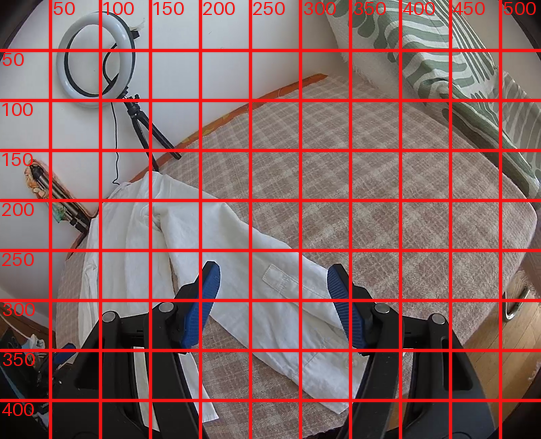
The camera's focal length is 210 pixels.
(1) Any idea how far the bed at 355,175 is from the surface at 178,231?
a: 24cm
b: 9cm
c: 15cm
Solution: a
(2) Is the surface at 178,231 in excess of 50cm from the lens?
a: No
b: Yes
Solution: a
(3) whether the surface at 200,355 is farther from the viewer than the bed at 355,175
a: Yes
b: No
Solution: b
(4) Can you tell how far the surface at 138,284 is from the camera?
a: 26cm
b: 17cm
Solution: a
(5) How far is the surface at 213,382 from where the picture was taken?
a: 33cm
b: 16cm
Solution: b
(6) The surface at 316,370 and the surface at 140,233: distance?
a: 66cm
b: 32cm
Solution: b
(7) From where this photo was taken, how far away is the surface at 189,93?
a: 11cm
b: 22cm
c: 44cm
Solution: c
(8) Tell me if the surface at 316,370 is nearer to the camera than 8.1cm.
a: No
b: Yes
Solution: a
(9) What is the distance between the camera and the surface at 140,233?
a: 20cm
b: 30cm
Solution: b
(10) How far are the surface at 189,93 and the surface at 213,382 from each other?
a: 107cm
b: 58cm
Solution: b
